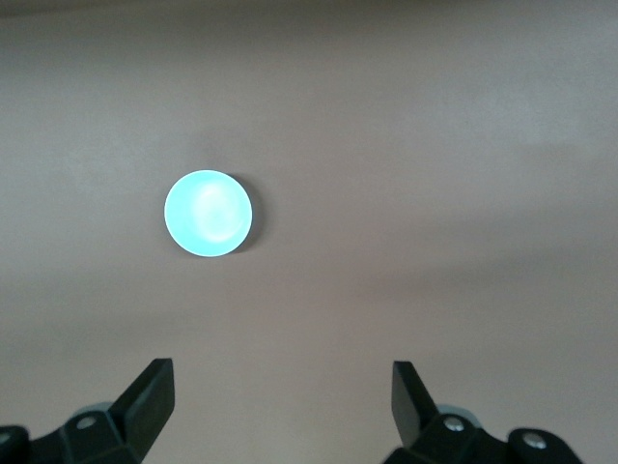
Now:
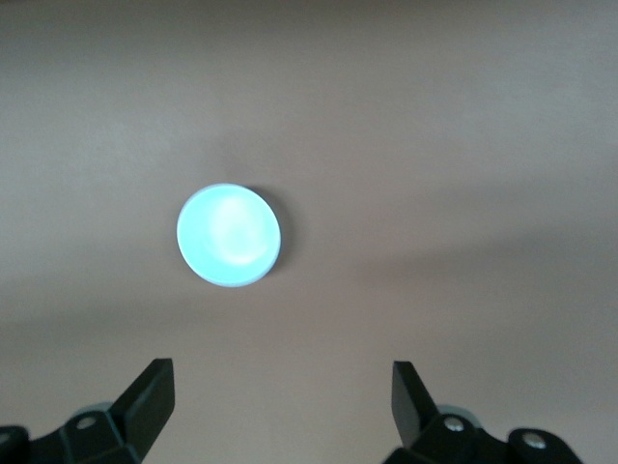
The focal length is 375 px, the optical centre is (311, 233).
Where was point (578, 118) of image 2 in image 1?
[496, 120]
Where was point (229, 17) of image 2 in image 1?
[211, 33]
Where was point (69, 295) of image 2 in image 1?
[64, 270]
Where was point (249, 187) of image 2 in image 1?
[227, 173]
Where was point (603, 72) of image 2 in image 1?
[512, 84]
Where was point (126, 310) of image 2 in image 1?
[116, 284]
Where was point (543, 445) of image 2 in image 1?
on the gripper
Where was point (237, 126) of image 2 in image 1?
[217, 122]
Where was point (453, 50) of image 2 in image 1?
[394, 64]
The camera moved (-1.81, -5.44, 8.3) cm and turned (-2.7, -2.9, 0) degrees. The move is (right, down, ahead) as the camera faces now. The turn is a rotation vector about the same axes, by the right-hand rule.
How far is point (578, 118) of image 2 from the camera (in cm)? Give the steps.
Match in image 1: (496, 120)
Lens distortion: small
With the camera's turn undone = (496, 120) rotated by (2.7, 2.9, 0) degrees = (523, 97)
Parallax in x = 523 - 578 = -55 px
Pixels from centre = 523 - 311 = 212 px
Depth = (focal length · move right - pixels from centre · move ahead) / parallax = (375 · (-1.81) - 212 · 8.3) / (-55) = (-678.75 - 1759.6) / (-55) = -2438.35 / (-55) = 44.3 cm
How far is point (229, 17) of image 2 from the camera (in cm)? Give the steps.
Match in image 1: (211, 33)
Lens distortion: small
With the camera's turn undone = (211, 33) rotated by (2.7, 2.9, 0) degrees = (229, 12)
Parallax in y = 12 - 17 = -5 px, too small to triangulate
Estimated depth ≈ 42.9 cm
